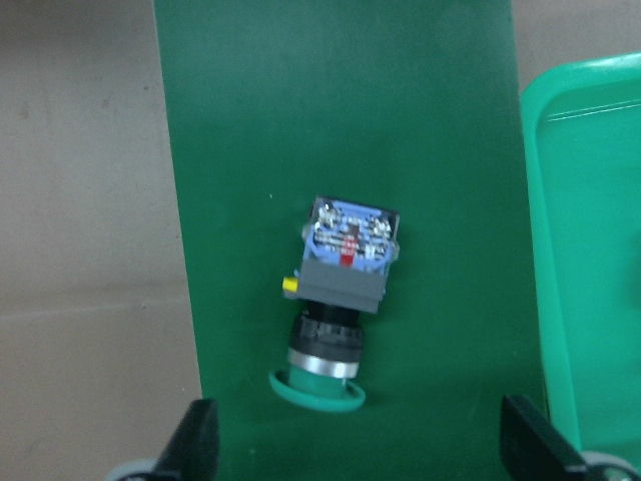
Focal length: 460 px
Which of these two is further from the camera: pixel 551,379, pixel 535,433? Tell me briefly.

I'd go with pixel 551,379.

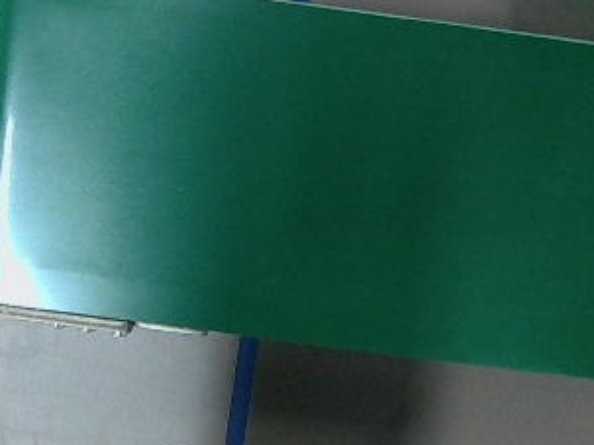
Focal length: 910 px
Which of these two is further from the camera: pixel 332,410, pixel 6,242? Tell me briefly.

I'd go with pixel 332,410.

